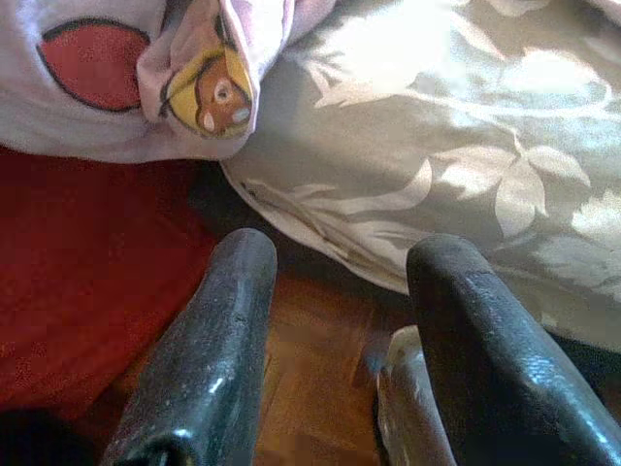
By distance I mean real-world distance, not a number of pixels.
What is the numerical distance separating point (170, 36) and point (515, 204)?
0.233m

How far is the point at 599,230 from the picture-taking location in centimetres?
24.2

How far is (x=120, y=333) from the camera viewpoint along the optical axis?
20.81 inches

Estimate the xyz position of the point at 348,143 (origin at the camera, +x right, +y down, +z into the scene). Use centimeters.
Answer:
(2.3, -5.9, 25.6)

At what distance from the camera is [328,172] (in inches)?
10.97

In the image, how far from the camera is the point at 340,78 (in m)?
0.241

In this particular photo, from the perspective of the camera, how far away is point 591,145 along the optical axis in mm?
231

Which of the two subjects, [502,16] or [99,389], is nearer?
[502,16]

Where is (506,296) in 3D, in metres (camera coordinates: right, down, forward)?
(0.035, 0.011, 0.071)

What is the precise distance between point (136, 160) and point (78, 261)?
0.523 feet

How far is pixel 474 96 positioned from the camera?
237mm

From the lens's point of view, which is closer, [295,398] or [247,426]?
[247,426]

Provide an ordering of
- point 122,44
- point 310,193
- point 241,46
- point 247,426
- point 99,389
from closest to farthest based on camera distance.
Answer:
point 247,426
point 241,46
point 122,44
point 310,193
point 99,389

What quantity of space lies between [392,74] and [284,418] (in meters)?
0.521

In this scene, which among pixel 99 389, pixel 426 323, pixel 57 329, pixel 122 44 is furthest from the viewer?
pixel 99 389

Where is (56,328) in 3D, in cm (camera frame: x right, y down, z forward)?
(-28.1, 10.4, 42.6)

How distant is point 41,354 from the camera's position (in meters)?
0.428

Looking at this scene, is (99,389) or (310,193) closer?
(310,193)

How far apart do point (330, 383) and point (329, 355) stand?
42 millimetres

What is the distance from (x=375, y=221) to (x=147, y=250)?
32.6 cm

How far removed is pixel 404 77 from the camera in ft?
0.782

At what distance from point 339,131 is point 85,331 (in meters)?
0.407

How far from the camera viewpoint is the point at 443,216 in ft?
0.893
